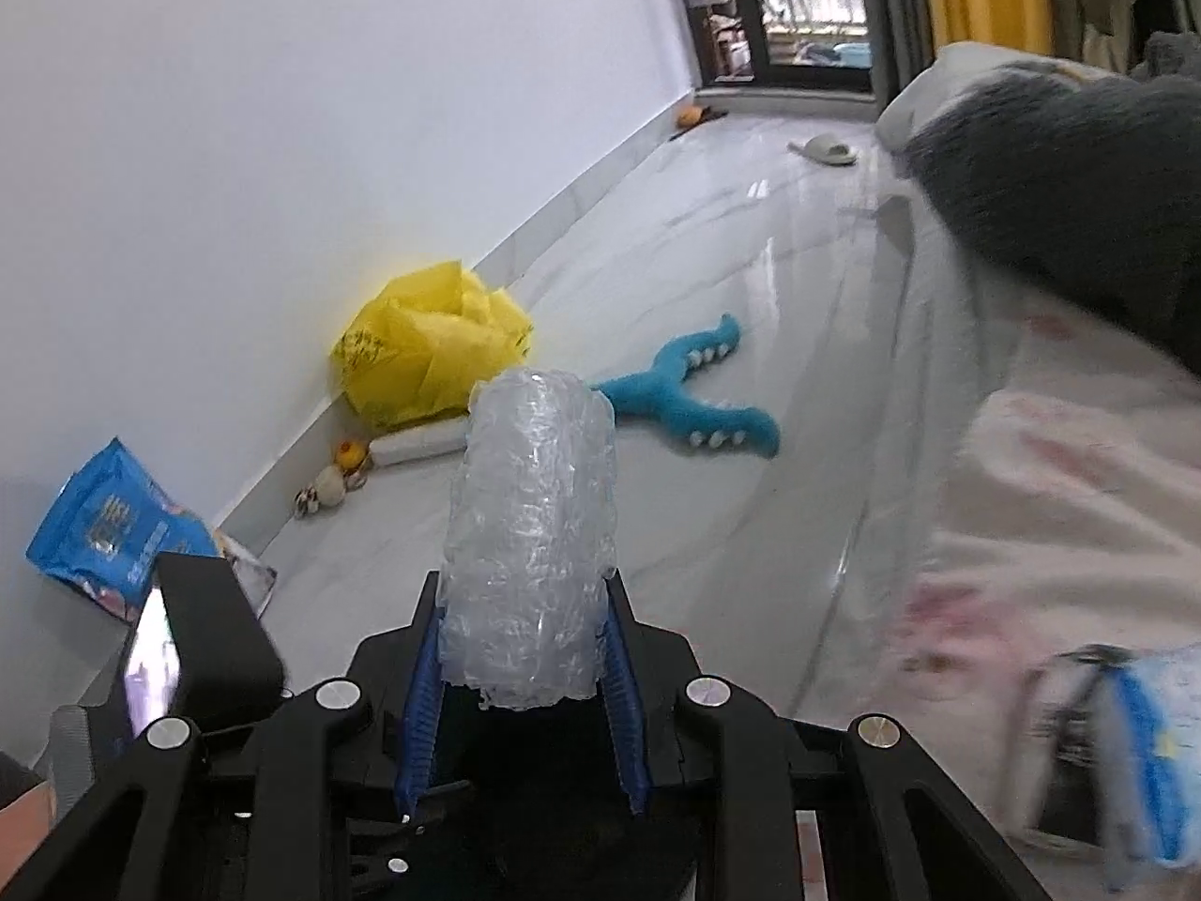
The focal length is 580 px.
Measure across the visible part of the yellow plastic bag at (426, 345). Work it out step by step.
Actual span ≈ 30.4 cm
Endpoints: (355, 407), (489, 291)
Span in pixels = sqrt((489 - 355)^2 + (407 - 291)^2) = 177 px
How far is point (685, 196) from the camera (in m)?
1.338
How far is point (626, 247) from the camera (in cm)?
123.0
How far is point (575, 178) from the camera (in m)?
1.359
